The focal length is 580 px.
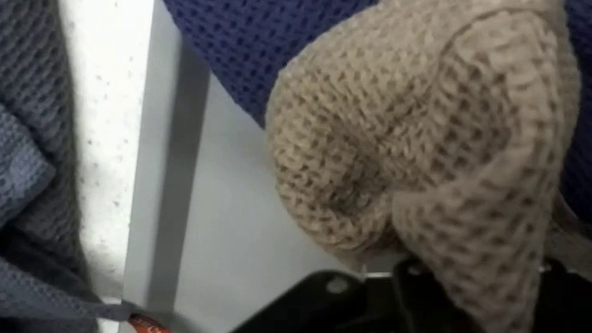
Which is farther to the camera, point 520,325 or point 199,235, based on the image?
point 199,235

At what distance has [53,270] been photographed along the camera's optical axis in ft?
0.87

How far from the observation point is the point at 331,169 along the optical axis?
0.452 ft

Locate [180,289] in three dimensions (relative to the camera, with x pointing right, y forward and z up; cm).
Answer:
(-5.4, 27.5, -5.8)

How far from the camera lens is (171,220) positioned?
252mm

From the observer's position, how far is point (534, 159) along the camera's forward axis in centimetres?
9.9

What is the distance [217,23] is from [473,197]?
12.1 centimetres

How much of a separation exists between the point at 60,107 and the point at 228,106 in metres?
0.07

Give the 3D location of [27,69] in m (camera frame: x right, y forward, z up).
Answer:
(-0.101, 0.229, 0.036)

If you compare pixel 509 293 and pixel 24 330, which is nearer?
pixel 509 293

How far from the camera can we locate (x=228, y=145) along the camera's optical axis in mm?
242

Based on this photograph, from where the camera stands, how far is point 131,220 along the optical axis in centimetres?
24.7

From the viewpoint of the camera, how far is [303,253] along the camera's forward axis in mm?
256

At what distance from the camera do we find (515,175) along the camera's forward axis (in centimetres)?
10.1

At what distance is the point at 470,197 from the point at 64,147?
0.614 ft

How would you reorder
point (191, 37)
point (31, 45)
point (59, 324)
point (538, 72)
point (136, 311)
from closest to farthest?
1. point (538, 72)
2. point (191, 37)
3. point (31, 45)
4. point (136, 311)
5. point (59, 324)

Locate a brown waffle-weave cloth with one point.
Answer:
(431, 109)

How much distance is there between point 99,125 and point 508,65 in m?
0.19
